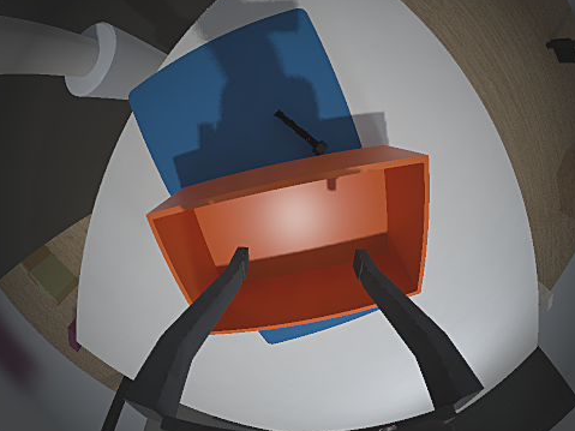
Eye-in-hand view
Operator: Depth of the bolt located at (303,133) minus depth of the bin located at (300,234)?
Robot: -4.3 centimetres
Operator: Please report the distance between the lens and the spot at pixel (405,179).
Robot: 17.6 centimetres
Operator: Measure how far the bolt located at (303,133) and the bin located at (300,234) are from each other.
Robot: 10.3 centimetres
